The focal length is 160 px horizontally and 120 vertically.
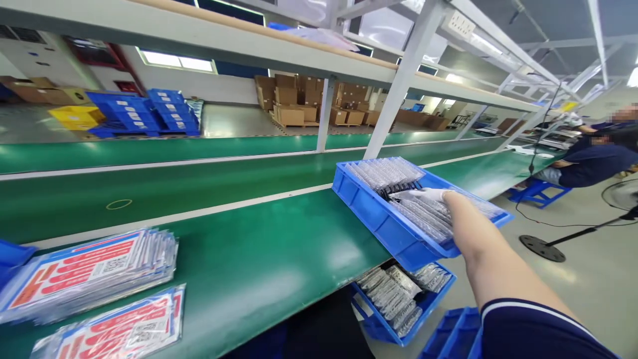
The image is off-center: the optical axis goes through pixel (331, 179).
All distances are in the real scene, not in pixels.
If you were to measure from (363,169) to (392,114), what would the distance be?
27.2 cm

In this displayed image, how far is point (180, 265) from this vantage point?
447 mm

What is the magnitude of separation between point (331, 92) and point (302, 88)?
473.3cm

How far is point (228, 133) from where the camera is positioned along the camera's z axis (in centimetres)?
269.8

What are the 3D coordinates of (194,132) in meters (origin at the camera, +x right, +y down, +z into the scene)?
(-2.325, -1.068, 2.687)

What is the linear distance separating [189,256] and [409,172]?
819mm

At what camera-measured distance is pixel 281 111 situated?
3393 millimetres

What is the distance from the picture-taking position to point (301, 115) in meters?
3.443

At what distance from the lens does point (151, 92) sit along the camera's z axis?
2.110 meters

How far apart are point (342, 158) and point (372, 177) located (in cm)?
68.9

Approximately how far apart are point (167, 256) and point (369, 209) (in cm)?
51.7

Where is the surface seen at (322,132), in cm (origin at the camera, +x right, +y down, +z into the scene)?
(-5.5, -37.7, 94.7)

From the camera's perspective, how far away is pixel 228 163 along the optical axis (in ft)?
2.736

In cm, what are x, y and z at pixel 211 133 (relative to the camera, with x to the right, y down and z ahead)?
(-223.3, -116.0, 294.7)

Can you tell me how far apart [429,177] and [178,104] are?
332.3 centimetres

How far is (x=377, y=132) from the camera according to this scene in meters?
0.612

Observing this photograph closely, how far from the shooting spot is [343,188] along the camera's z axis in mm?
618

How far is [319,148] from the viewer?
1045mm
